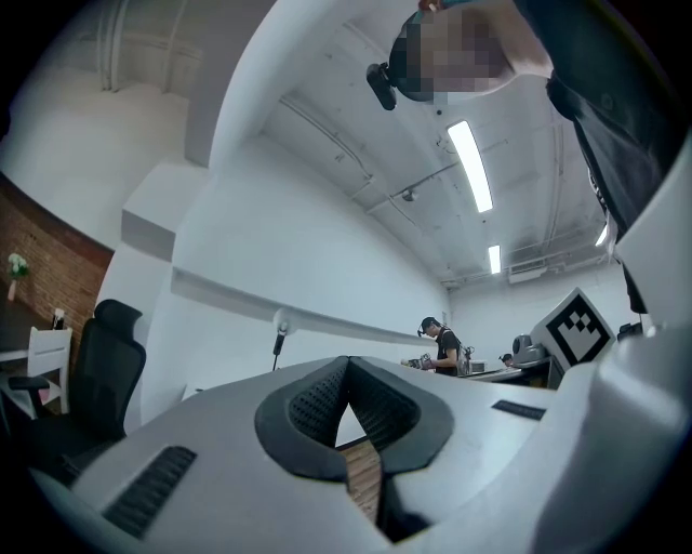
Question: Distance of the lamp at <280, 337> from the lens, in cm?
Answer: 84cm

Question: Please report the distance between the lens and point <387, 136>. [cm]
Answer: 147cm

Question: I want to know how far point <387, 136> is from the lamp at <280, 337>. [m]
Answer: 2.16m

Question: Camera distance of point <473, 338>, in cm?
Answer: 350cm

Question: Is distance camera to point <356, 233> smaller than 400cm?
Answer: Yep

